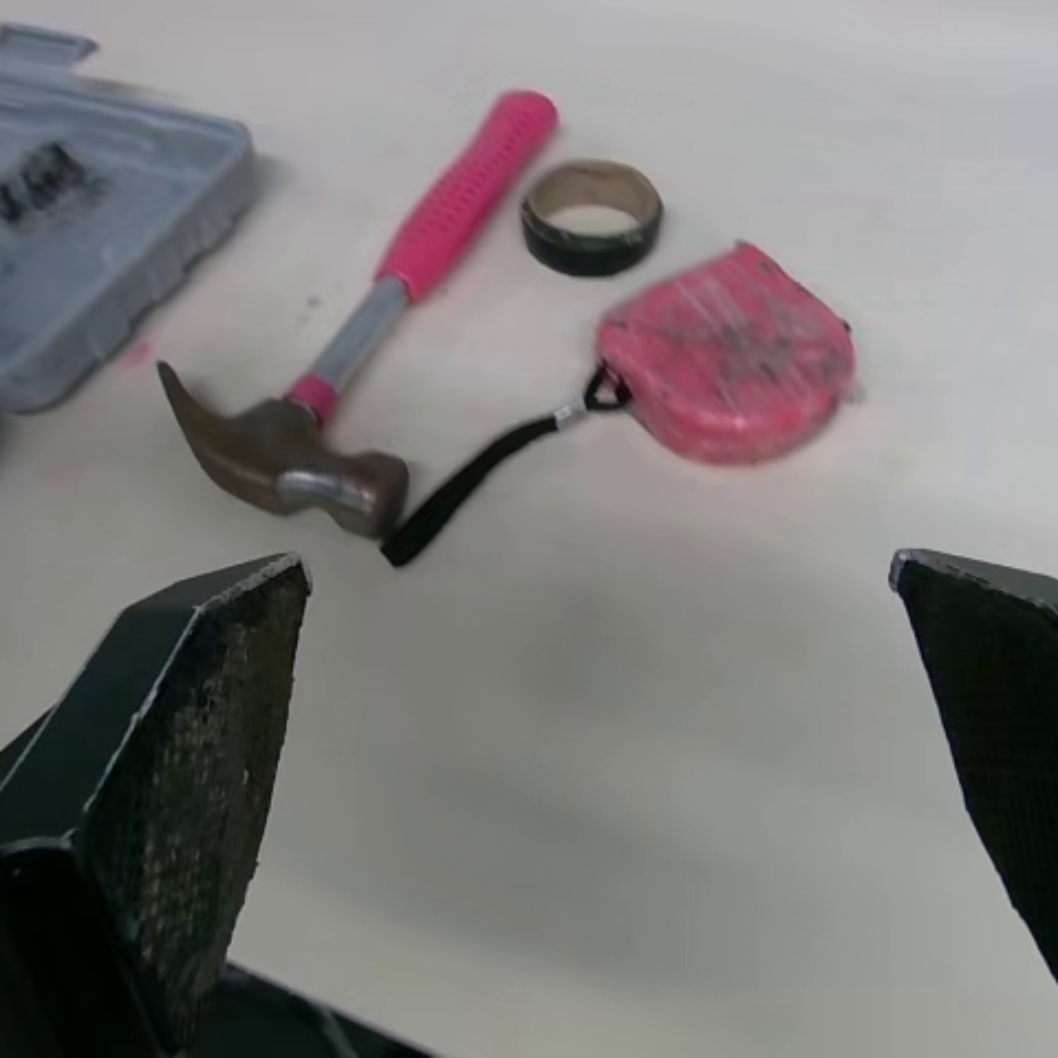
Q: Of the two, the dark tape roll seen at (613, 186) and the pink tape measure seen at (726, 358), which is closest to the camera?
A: the pink tape measure
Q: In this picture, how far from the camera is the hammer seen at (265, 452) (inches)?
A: about 8.2 in
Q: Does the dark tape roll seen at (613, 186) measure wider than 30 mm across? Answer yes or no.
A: yes
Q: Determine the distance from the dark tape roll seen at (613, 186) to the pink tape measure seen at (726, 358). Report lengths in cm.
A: about 9.1 cm
